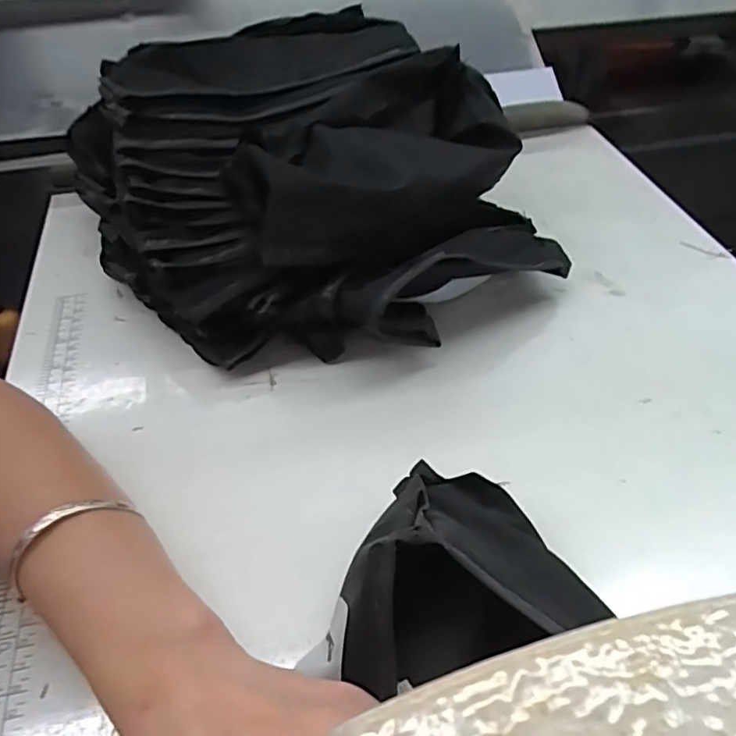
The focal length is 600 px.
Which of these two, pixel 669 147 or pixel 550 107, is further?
pixel 669 147

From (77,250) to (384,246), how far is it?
26.2 centimetres

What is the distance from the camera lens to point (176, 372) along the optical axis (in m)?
0.388

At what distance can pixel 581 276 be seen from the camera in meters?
0.444

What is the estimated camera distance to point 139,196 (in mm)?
394

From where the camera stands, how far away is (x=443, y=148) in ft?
1.321

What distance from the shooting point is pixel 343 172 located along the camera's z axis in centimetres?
36.3

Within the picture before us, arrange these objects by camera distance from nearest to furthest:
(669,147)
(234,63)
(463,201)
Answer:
(463,201) < (234,63) < (669,147)

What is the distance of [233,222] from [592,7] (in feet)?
3.045

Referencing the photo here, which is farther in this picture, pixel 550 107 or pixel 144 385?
pixel 550 107

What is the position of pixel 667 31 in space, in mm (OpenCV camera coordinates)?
(431, -484, 861)

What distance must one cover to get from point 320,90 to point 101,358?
264mm

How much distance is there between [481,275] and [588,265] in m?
0.097

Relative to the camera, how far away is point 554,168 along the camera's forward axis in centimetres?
56.0

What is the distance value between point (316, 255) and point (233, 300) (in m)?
0.061

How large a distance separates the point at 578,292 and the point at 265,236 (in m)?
0.231

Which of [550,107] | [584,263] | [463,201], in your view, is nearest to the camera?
[463,201]

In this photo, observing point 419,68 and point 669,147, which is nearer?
point 419,68

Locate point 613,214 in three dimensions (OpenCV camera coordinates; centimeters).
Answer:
(21.1, -13.2, 51.1)

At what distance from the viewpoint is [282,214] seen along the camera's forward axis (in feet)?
1.169

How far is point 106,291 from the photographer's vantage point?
0.452 meters

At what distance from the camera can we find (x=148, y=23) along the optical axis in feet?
2.765

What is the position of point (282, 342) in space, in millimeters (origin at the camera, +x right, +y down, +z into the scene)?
(-55, -17, 386)
